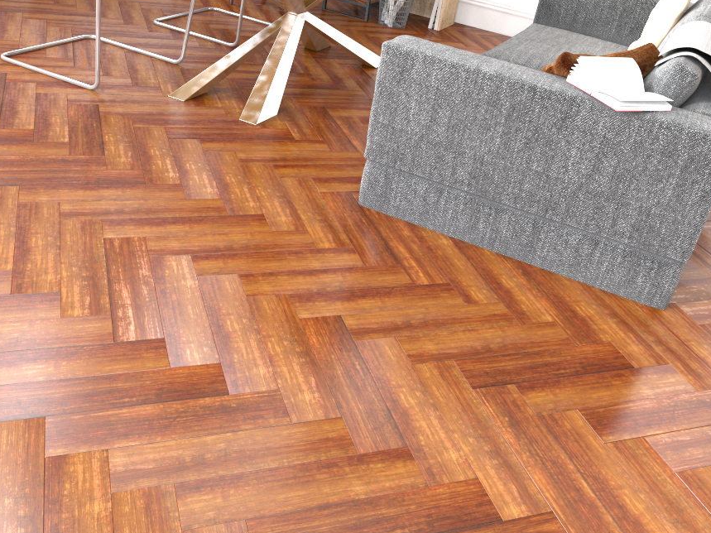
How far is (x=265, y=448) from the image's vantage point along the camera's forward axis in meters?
1.77

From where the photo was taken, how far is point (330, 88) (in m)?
4.15

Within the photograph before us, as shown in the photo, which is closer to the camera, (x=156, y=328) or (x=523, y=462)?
(x=523, y=462)

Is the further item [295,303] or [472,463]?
[295,303]

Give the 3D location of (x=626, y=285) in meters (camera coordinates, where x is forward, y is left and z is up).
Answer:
(2.60, -0.97, -0.07)

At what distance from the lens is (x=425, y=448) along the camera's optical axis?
72.3 inches

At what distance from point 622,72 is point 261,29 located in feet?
10.2

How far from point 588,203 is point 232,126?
1.74 meters

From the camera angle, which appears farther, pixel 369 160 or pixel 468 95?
pixel 369 160

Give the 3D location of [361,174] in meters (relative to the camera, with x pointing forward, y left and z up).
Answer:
(3.22, -0.03, 0.40)

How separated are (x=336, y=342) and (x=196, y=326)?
410 mm

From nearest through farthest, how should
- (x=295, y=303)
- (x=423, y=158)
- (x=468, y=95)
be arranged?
(x=295, y=303)
(x=468, y=95)
(x=423, y=158)

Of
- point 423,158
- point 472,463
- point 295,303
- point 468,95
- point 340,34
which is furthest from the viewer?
point 340,34

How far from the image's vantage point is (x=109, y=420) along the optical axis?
178 centimetres

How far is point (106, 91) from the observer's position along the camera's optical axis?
3.64 meters

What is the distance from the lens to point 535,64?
12.4 ft

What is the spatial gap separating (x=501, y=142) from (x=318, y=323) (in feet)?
3.09

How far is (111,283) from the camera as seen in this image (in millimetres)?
2275

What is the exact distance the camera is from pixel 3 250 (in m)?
2.35

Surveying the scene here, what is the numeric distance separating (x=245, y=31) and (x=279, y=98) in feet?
4.61

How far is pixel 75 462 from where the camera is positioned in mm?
1661

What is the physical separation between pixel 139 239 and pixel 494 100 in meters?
1.30

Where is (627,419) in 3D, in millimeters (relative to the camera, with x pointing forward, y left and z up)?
(2038, -770, -431)
